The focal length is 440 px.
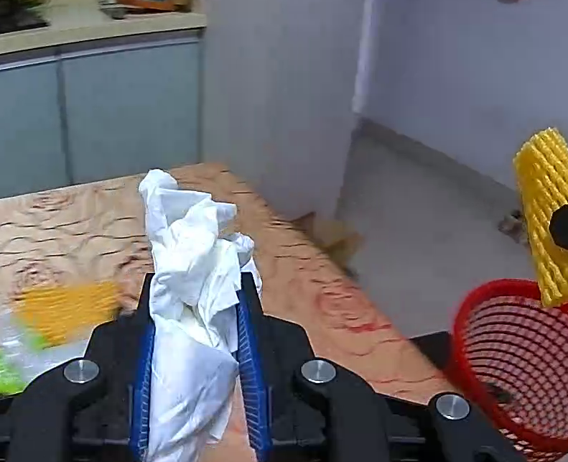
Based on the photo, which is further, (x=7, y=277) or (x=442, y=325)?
(x=442, y=325)

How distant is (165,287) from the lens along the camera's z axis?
0.10m

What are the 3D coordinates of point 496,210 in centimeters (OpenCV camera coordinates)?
(103.4, -7.2, 196.5)

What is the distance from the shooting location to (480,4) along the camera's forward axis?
1.74 meters

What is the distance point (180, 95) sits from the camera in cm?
110.9

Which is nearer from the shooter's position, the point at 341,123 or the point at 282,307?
the point at 282,307

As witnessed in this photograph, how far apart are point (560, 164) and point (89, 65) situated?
0.99 meters

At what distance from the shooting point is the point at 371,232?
5.603ft

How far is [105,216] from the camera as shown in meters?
0.43

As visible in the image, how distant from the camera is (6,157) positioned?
870 mm

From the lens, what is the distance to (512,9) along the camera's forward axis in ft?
5.36

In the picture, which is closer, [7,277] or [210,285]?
[210,285]

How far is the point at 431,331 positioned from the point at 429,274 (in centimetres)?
28.3

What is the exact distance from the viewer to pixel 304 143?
1113 mm

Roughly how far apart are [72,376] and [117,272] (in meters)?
0.32

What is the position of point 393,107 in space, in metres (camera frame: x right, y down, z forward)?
(0.629, -0.667, 2.367)

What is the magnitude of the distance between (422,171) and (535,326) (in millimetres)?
1874

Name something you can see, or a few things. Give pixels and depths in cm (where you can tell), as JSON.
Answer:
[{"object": "red mesh basket", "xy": [539, 372]}, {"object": "crumpled white tissue", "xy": [194, 271], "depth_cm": 10.6}, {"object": "net", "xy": [553, 207]}]
